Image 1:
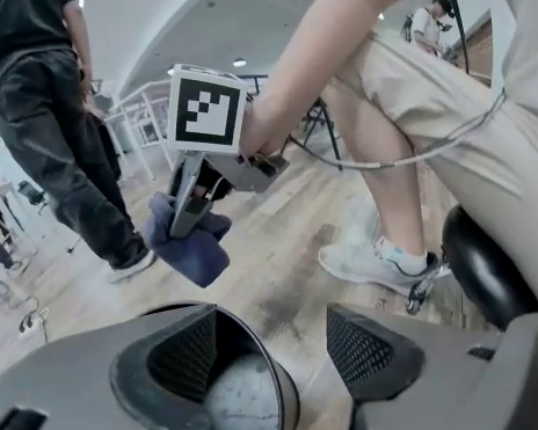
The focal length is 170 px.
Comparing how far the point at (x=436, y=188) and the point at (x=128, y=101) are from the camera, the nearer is the point at (x=436, y=188).
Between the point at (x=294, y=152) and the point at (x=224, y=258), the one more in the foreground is the point at (x=224, y=258).
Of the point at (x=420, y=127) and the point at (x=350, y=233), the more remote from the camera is the point at (x=350, y=233).
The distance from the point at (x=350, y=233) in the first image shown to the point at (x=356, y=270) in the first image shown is 19.2 cm.
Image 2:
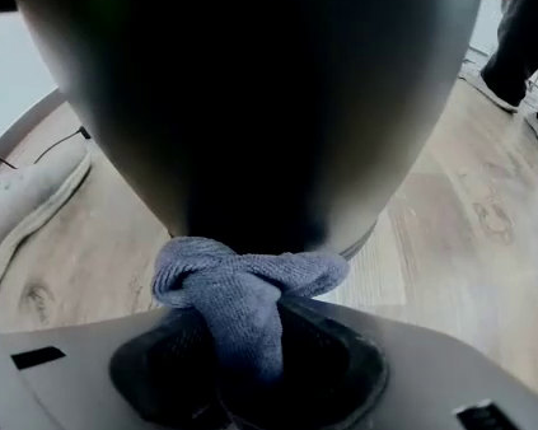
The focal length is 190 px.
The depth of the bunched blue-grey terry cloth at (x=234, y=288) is 7.9 cm.
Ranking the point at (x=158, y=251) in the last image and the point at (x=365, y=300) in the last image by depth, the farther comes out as the point at (x=158, y=251) in the last image.
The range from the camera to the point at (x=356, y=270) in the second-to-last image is 41.7 cm.
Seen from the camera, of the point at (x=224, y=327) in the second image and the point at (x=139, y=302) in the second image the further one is the point at (x=139, y=302) in the second image.
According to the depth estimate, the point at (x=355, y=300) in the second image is 12.7 cm from the camera.
